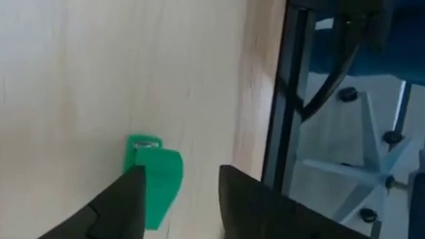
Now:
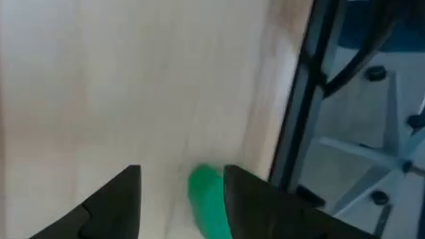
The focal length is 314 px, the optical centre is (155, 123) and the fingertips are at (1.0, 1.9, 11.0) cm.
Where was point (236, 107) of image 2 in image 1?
[221, 134]
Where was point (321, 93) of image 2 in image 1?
[299, 117]
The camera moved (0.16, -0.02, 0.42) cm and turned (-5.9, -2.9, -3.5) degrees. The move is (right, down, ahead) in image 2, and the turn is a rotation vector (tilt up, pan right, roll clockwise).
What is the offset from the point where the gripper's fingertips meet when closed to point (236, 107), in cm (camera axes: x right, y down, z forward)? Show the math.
Same point in image 1: (221, 134)
Lens distortion: small
Without the rotation = (221, 134) rotated by (5.9, 2.9, 3.5) degrees = (238, 106)
Parallax in x = 238 - 236 = 2 px, too small to triangulate
Depth by eye ≈ 14.7 cm
Right of the camera = (x - centre x) × depth / focal length = (236 - 155) × 14.7 / 314 = 3.8 cm
Down from the camera = (y - centre y) × depth / focal length = (107 - 123) × 14.7 / 314 = -0.7 cm
Offset = (right, down, depth) - fingertips = (3.8, -0.7, 14.7) - (1.0, 1.9, 11.0) = (2.8, -2.6, 3.7) cm
Is that point where the fingertips would close? no
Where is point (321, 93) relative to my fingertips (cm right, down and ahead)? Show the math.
Same point in image 1: (299, 117)
Lens distortion: small
Without the rotation = (299, 117) rotated by (5.9, 2.9, 3.5) degrees = (321, 94)
Parallax in y = 94 - 93 = 1 px, too small to triangulate
Depth by eye ≈ 16.1 cm
Right of the camera = (x - centre x) × depth / focal length = (321 - 155) × 16.1 / 314 = 8.5 cm
Down from the camera = (y - centre y) × depth / focal length = (93 - 123) × 16.1 / 314 = -1.5 cm
Offset = (right, down, depth) - fingertips = (8.5, -1.5, 16.1) - (1.0, 1.9, 11.0) = (7.5, -3.4, 5.1) cm
Is that point where the fingertips would close? no
